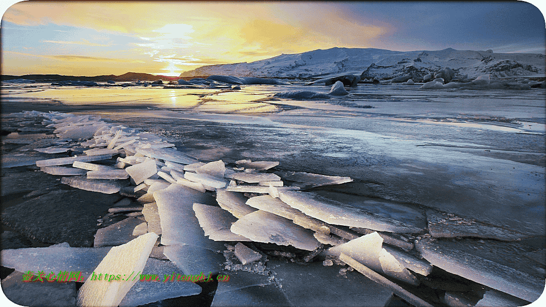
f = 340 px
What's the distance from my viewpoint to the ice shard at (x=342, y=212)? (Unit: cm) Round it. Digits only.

185

